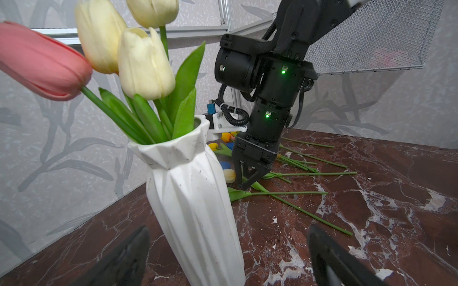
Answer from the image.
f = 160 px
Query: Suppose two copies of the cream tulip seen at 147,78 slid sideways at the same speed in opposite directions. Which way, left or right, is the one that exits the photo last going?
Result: right
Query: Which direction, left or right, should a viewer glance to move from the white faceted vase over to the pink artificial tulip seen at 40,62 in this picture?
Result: left
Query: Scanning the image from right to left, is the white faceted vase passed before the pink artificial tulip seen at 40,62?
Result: yes
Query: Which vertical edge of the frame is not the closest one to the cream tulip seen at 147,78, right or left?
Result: right
